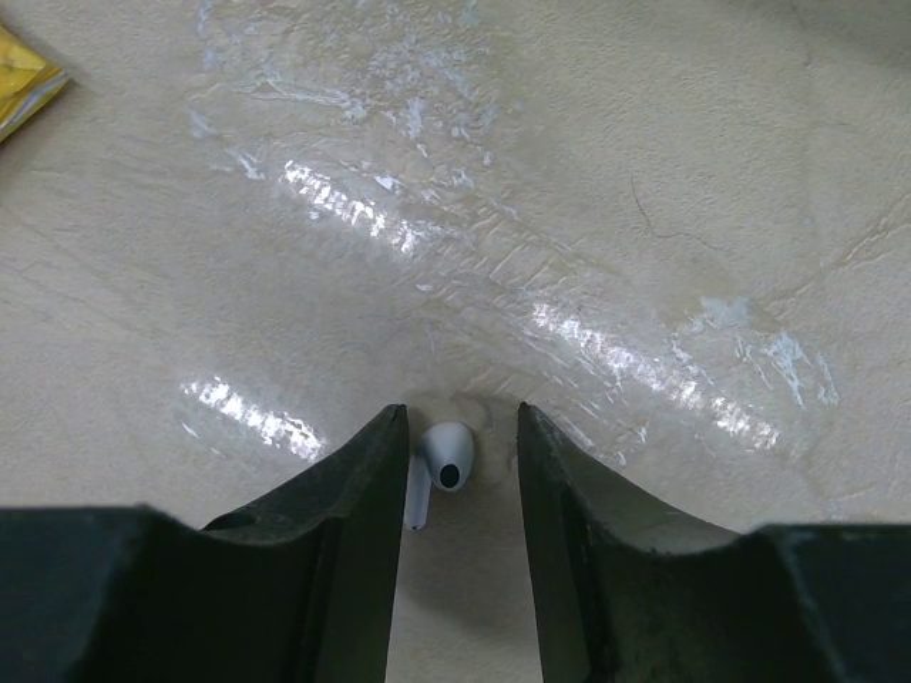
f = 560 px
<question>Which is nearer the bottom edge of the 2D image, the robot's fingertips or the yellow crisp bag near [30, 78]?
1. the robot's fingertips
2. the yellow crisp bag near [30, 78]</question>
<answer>1</answer>
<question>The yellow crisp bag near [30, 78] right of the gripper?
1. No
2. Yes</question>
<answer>1</answer>
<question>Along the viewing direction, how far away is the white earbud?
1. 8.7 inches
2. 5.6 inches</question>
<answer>2</answer>
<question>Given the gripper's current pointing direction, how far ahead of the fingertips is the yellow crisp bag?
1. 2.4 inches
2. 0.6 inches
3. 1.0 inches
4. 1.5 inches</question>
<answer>1</answer>
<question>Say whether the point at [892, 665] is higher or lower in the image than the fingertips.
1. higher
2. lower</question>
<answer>2</answer>
